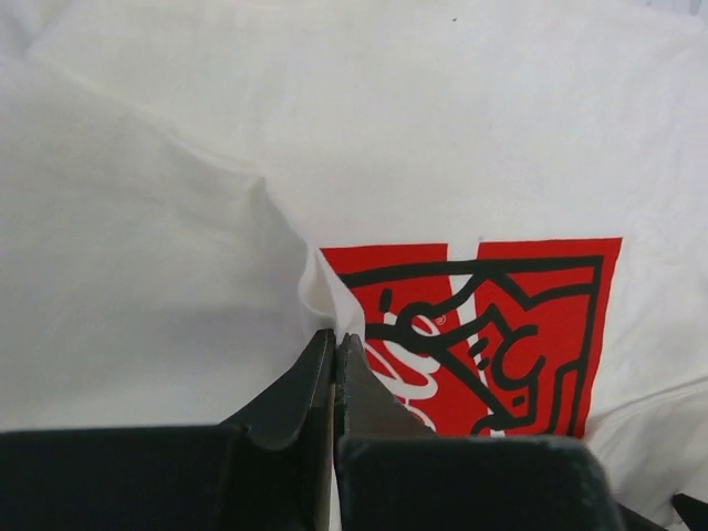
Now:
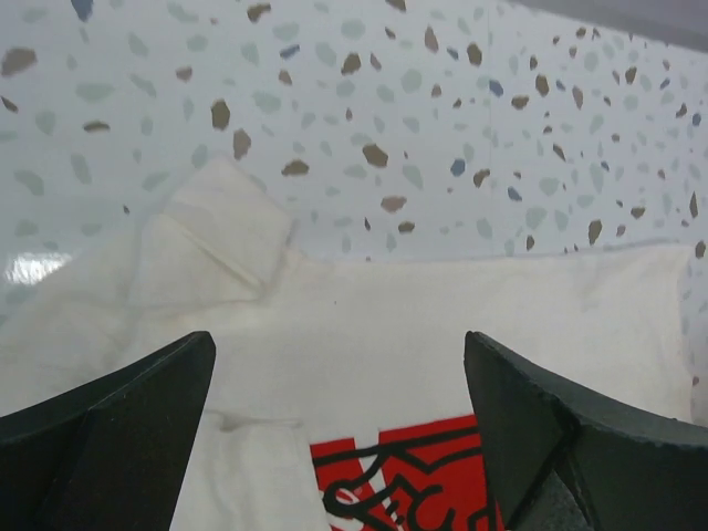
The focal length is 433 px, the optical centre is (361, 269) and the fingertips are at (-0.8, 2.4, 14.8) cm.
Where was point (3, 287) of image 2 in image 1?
out of view
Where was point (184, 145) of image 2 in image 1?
out of view
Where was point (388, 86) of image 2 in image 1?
out of view
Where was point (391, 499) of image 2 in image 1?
[478, 336]
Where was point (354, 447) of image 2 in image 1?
[446, 258]
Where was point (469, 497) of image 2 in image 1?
[564, 344]
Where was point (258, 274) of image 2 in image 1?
out of view
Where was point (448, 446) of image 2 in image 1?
[556, 277]
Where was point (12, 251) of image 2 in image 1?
out of view
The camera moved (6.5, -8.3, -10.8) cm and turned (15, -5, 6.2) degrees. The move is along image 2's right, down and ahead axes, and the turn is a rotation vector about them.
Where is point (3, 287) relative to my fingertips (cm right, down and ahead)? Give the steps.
Match in image 1: out of view, so can't triangulate
Estimated depth ~ 24.4 cm
Right of the camera ~ -20.5 cm
Down from the camera ~ 1.0 cm
From the fingertips = (right, down, depth) - fingertips = (-20.5, 1.0, 24.4) - (-0.8, 2.4, 14.8) = (-19.7, -1.4, 9.6) cm
Between the fingers? no
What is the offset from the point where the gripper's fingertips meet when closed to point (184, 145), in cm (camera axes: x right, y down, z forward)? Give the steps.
Match in image 1: out of view, so can't triangulate
Estimated depth ~ 28.0 cm
Right of the camera ~ -11.6 cm
Down from the camera ~ -8.1 cm
From the fingertips = (right, down, depth) - fingertips = (-11.6, -8.1, 28.0) - (-0.8, 2.4, 14.8) = (-10.8, -10.5, 13.2) cm
Between the fingers? no
